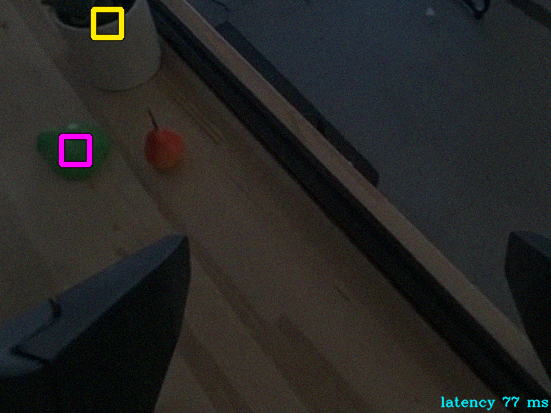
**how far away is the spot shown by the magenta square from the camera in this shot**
around 0.397 meters

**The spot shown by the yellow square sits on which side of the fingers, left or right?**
left

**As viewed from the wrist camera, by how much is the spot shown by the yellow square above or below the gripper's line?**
up: 0.020 meters

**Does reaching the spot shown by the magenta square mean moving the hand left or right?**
left

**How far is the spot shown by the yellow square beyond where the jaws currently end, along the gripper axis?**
around 0.311 meters

